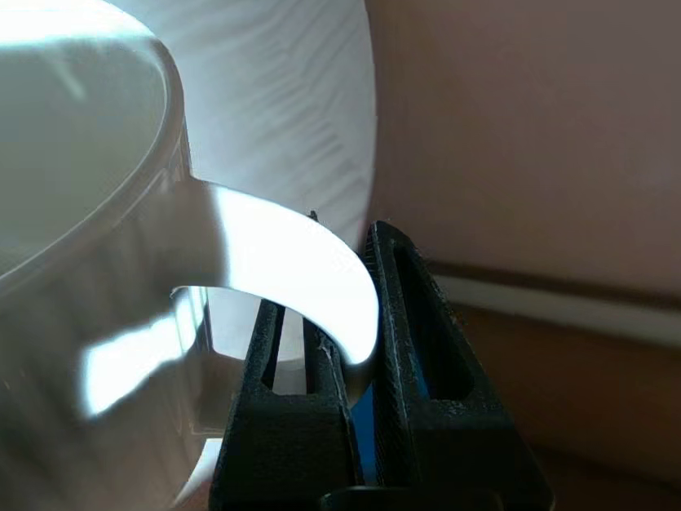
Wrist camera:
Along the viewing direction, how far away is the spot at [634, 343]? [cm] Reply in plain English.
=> The estimated depth of the spot at [634, 343] from the camera is 61.4 centimetres.
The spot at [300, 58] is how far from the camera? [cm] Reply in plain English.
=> In camera coordinates, the spot at [300, 58] has a depth of 40.8 centimetres.
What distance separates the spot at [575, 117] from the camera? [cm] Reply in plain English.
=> Seen from the camera, the spot at [575, 117] lies at a depth of 47.6 centimetres.
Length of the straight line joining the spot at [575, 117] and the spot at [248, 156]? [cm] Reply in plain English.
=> As the crow flies, the spot at [575, 117] to the spot at [248, 156] is 29.8 centimetres.
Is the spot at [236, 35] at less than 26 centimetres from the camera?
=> no
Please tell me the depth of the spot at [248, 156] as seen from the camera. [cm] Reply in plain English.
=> Along the camera's viewing axis, the spot at [248, 156] is 37.5 centimetres out.
